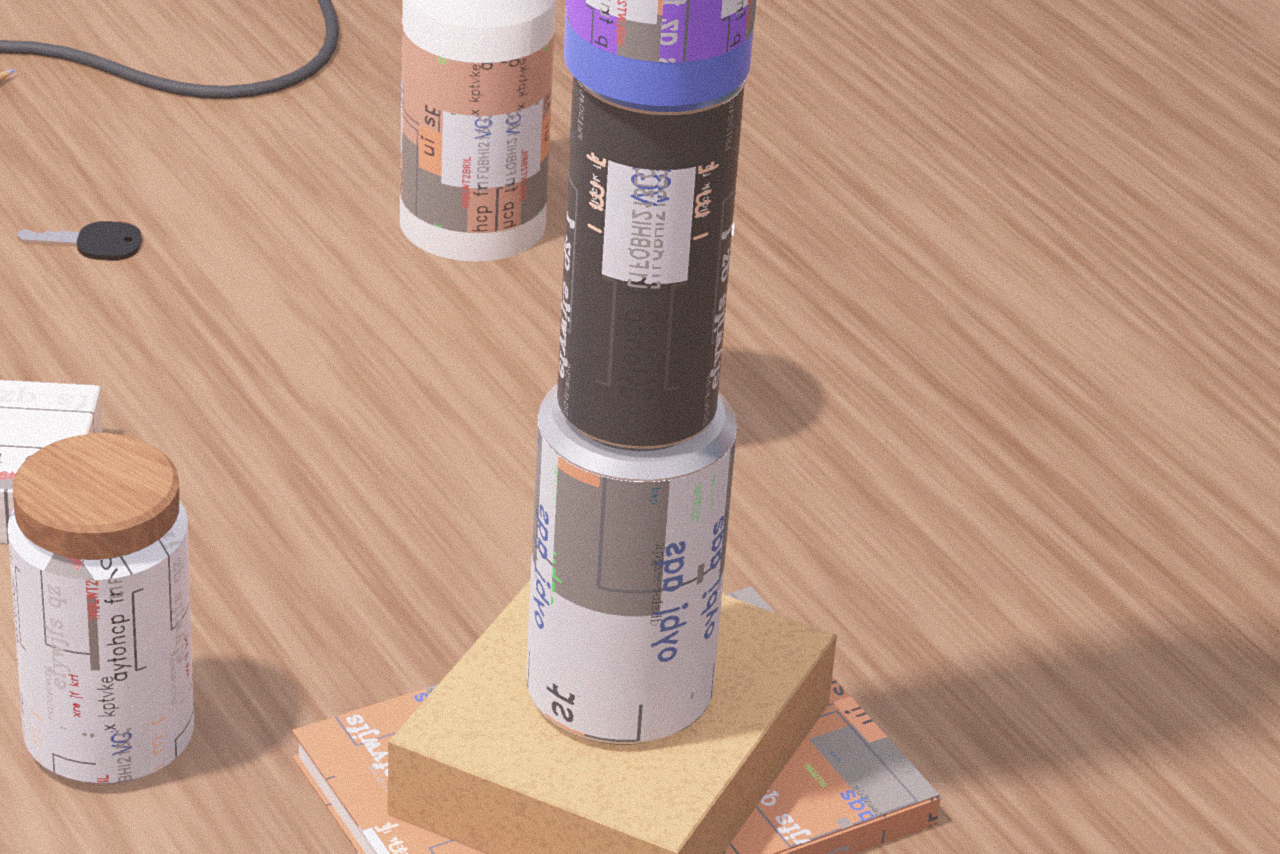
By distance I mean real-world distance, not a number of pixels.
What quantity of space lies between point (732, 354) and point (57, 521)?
1.301ft

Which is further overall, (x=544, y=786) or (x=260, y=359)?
(x=260, y=359)

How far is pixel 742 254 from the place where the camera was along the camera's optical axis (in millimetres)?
1480

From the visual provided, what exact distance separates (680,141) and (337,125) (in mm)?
583

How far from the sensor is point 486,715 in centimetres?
114.0

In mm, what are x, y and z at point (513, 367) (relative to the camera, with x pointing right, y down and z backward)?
(-54, -25, -1398)

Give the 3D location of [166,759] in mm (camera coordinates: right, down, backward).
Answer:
(-170, 119, -1172)

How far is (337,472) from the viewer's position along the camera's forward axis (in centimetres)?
133.1

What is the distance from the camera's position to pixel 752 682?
3.815 ft

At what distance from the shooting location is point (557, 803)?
1.11 metres

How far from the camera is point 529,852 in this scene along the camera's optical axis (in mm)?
1124

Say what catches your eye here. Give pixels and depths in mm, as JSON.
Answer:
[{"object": "can", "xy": [646, 266], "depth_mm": 1018}, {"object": "box", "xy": [597, 792], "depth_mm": 1112}]

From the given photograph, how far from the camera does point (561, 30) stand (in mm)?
1639

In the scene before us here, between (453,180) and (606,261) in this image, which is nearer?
(606,261)

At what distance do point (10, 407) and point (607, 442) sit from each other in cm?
34.7

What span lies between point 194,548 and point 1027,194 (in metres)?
0.46

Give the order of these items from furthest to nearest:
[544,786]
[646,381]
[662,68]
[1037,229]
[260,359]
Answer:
[1037,229], [260,359], [544,786], [646,381], [662,68]

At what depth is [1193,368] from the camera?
142.6 cm
